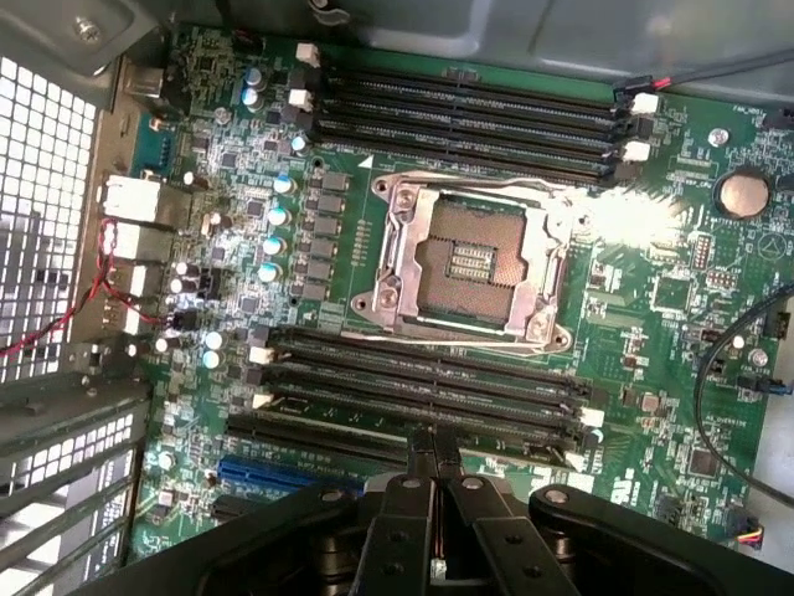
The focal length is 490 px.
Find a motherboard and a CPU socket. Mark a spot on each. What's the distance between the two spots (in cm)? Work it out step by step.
Motherboard: pixel (695, 284), depth ≈ 21.8 cm
CPU socket: pixel (470, 265), depth ≈ 22.5 cm
Difference in the image plane ≈ 10.1 cm
Depth difference = 22.5 − 21.8 = 0.7 cm
Total distance = √(difference in the image plane² + depth difference²) = √(10.1² + 0.7²) = 10.1 cm
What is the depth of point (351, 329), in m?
0.230
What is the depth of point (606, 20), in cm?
17.7
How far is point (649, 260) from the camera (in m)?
0.219
